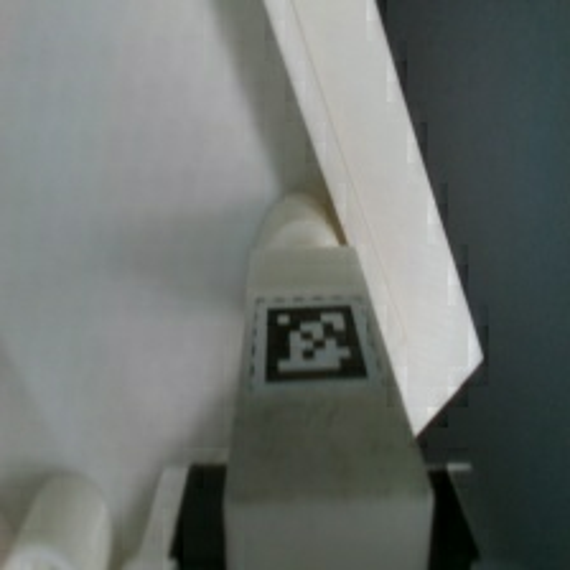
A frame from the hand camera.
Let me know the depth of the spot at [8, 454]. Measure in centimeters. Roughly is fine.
Approx. 16 centimeters
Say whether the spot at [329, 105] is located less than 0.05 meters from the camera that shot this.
No
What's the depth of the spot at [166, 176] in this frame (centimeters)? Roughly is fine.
Approx. 15 centimeters
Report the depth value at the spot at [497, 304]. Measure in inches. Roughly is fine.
Approx. 7 inches
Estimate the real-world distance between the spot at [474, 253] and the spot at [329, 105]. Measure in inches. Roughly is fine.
Approx. 3 inches
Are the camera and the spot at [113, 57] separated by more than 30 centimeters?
No
